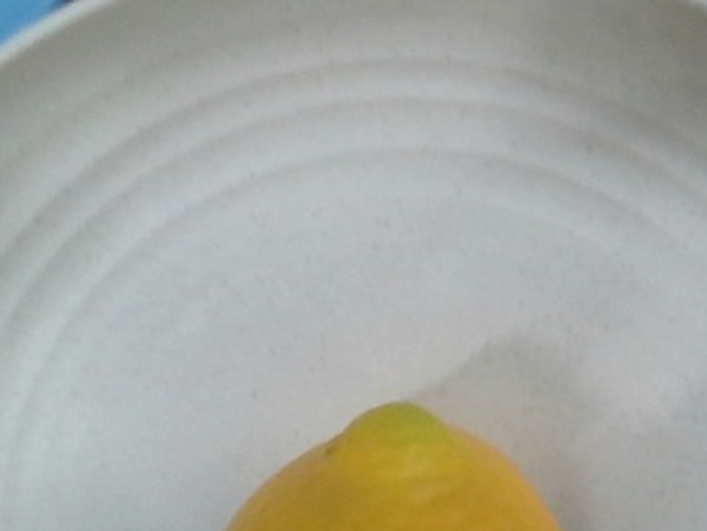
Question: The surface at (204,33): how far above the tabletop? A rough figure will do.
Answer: About 2 cm

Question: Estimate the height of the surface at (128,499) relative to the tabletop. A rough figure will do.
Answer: About 0 cm

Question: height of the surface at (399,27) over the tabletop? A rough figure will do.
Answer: About 2 cm

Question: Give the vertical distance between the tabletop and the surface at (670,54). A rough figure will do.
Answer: About 2 cm

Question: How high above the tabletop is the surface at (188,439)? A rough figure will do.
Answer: About 0 cm

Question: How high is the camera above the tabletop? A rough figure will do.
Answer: About 15 cm

